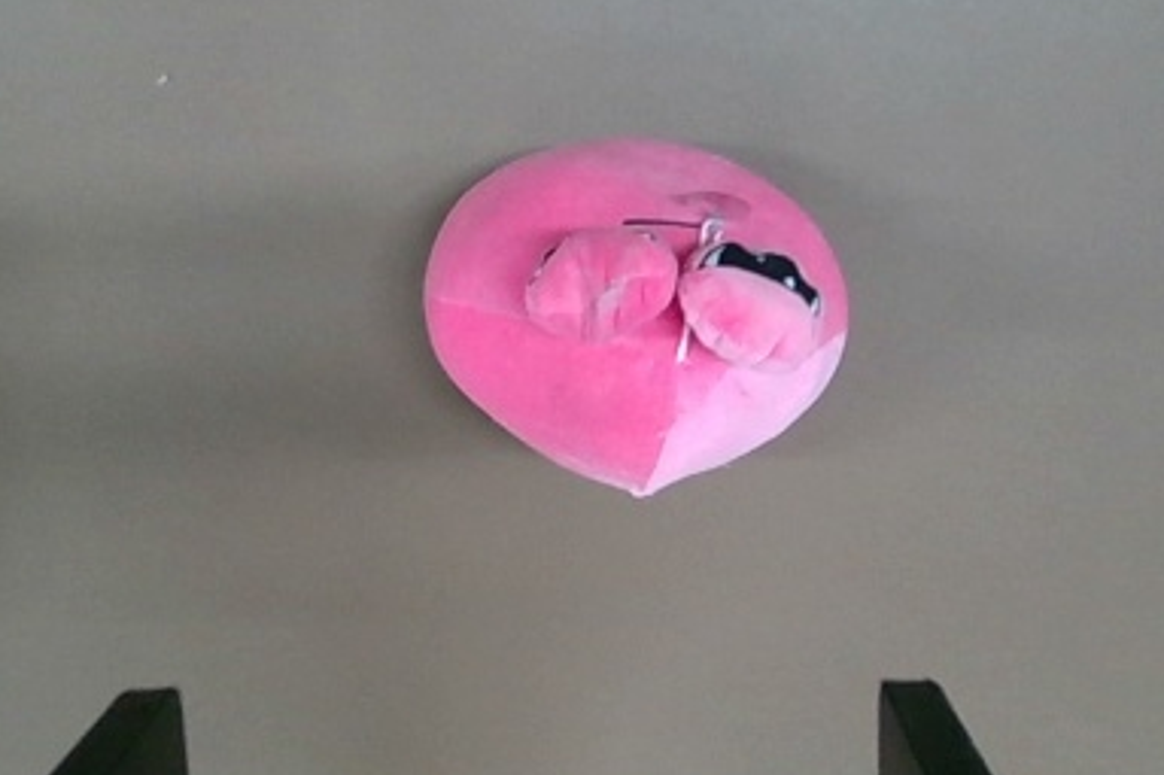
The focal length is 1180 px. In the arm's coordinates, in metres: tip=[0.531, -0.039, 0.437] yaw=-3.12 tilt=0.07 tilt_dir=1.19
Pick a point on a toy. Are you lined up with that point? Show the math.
Toy: at (636, 302)
Where the gripper would land: (595, 305)
Error right in the image ~ 0.015 m
Error up in the image ~ 0.001 m
Image right, in the arm's axes = (cos(yaw), sin(yaw)) = (cos(-3.12), sin(-3.12)) = (-1.000, -0.022)
Image up, in the arm's axes = (-sin(yaw), cos(yaw)) = (0.022, -1.000)
Move = error right * image right + error up * image up = 0.015 * (-1.000, -0.022) + 0.001 * (0.022, -1.000) = (-0.015, -0.001) m
New position = tip + move = (0.531, -0.039) + (-0.015, -0.001) = (0.516, -0.040) m
Length of the move = sqrt((-0.015)**2 + (-0.001)**2) = 0.015 m
Lined up (within 0.02 m)? 0.015 < 0.02, so yes
